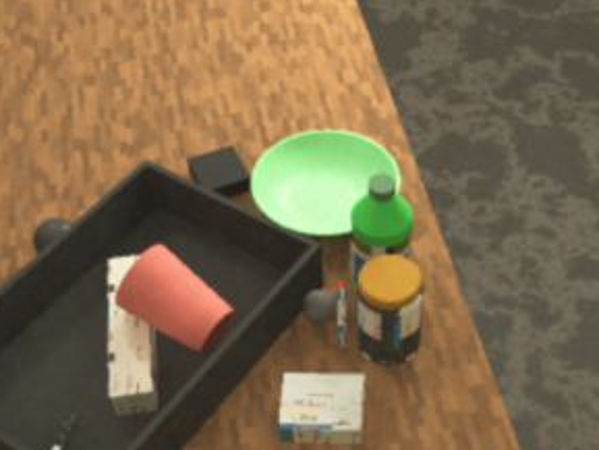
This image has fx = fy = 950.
> Where along the depth axis is the bowl located at <318, 179>, counting from the camera?
126.9 cm
> Where along the depth axis is the spot at <108, 353>, counting from the camera?
104.9 cm
> Where along the depth axis is the bottle located at <380, 225>, counting from the camera?
104.4 cm
> Where along the depth axis is the box located at <322, 409>, counting from the camera?
99.5 cm
> Where along the depth axis is the spot at <318, 432>, counting from the camera?
98.3 cm
